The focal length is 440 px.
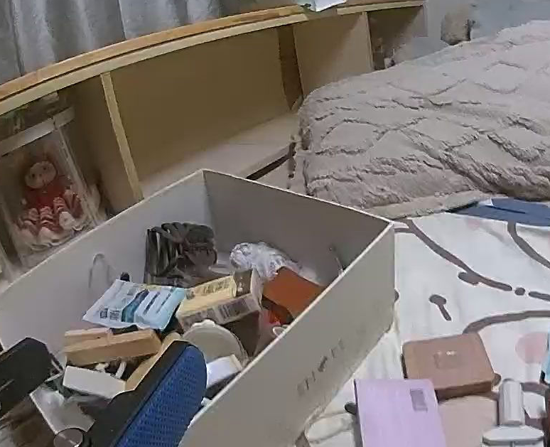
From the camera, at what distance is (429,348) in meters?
0.367

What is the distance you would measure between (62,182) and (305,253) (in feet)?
1.534

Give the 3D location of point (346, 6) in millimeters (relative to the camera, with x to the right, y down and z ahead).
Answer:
(145, -511, 941)

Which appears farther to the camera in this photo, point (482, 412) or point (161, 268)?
point (161, 268)

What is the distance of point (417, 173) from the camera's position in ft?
1.937

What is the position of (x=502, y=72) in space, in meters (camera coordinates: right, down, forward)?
(0.381, -0.268, 0.653)

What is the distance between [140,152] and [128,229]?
51.3 centimetres

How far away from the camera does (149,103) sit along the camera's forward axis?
3.045 feet

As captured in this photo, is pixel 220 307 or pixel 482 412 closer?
pixel 482 412

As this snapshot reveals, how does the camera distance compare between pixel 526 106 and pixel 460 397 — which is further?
pixel 526 106

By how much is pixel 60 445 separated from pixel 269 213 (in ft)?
1.345

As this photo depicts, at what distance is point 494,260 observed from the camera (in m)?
0.465

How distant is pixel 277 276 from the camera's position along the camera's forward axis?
44.6 centimetres

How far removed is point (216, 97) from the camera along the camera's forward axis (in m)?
1.053

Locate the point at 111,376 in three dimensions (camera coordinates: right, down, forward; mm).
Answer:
(-137, 118, 322)

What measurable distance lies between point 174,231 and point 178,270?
0.043 meters

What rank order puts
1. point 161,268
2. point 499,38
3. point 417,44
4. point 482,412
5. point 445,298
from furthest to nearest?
point 417,44 → point 499,38 → point 161,268 → point 445,298 → point 482,412

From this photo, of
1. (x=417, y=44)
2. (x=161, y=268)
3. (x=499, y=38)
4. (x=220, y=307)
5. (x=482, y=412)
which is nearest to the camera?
(x=482, y=412)

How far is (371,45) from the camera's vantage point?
1038mm

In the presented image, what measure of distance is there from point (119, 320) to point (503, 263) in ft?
1.369

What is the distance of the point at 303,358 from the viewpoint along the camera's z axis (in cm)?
30.1

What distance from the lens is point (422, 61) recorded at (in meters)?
0.778

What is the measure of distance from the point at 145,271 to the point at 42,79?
30.3 cm
